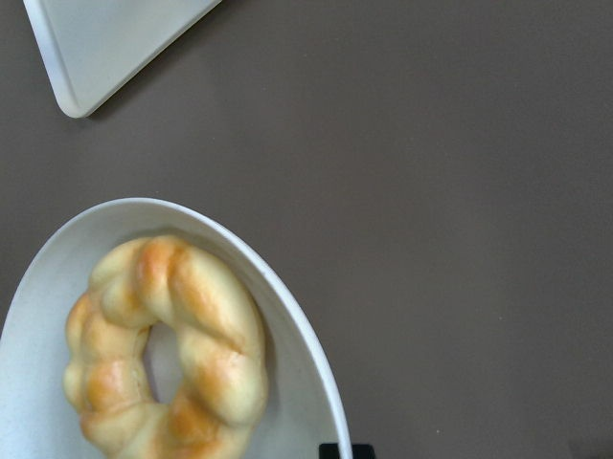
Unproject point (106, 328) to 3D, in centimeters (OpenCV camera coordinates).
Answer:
(-9.4, 4.7, 20.7)

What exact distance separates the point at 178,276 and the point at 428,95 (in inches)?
7.80

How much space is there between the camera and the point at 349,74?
313mm

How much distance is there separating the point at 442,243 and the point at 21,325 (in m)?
0.25

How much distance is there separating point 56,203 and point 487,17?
0.45 metres

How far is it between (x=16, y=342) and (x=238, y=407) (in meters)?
0.13

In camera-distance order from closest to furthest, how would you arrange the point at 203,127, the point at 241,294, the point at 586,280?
the point at 241,294
the point at 586,280
the point at 203,127

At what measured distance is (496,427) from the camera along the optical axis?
11.29 inches

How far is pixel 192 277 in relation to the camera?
189mm

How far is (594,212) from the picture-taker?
251 millimetres

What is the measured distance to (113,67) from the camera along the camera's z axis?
1.374 feet

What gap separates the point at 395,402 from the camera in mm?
319

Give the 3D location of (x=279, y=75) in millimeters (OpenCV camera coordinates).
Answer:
(-22, -117, 339)

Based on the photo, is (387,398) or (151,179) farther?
(151,179)

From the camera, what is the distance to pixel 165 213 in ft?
0.63

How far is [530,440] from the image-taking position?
277 millimetres

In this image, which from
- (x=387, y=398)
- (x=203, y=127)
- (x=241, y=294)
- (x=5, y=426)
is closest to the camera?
(x=241, y=294)

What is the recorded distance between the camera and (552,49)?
253mm

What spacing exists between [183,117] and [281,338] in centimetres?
26.8

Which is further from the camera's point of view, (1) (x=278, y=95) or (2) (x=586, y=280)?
(1) (x=278, y=95)

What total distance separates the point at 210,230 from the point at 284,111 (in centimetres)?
17.9

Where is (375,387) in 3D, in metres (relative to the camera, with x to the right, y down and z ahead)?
(0.050, 0.118, 0.325)

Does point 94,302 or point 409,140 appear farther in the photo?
point 409,140
